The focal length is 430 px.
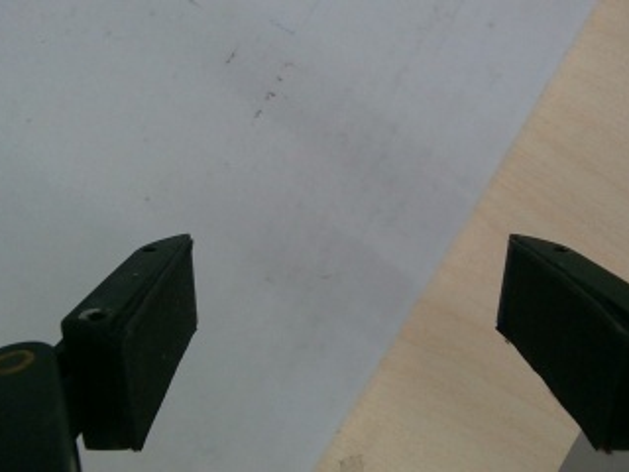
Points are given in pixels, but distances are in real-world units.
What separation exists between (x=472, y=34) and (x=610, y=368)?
0.647 feet

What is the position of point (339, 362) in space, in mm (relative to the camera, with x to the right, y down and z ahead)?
(12, 62, 208)

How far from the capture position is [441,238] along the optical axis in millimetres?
213

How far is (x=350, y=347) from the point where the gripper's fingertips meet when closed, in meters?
0.108

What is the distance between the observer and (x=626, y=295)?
0.072m

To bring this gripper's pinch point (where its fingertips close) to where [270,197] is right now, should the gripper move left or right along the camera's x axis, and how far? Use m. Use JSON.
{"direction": "left", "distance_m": 0.029}

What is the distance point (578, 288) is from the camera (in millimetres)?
76

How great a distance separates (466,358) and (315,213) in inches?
4.44

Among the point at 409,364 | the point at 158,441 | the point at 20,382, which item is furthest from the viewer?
the point at 409,364

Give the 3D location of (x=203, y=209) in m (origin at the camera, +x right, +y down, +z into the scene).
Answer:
(-0.054, -0.013, 0.209)

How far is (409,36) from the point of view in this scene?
21.7 cm

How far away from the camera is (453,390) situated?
8.96 inches

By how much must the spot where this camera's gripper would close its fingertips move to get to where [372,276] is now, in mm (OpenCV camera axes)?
(21, 13, 98)

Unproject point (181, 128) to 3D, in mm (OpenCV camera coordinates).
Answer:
(-66, -53, 210)

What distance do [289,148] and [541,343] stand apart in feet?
0.501

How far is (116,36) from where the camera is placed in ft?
0.694

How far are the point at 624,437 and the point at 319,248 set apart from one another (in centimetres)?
15.0

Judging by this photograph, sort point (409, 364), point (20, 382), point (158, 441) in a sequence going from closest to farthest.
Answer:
point (20, 382), point (158, 441), point (409, 364)

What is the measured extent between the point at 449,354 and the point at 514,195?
0.306ft

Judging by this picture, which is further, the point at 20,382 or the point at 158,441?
the point at 158,441

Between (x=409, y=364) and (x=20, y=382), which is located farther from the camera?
(x=409, y=364)

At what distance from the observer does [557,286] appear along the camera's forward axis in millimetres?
81

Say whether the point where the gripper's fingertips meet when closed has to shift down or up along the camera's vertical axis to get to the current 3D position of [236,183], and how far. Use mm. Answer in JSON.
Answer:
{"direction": "up", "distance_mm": 32}

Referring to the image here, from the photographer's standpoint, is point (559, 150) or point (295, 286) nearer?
point (295, 286)

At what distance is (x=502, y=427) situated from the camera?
228mm

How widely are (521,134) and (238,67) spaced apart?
0.512 feet

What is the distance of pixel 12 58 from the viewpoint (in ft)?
0.686
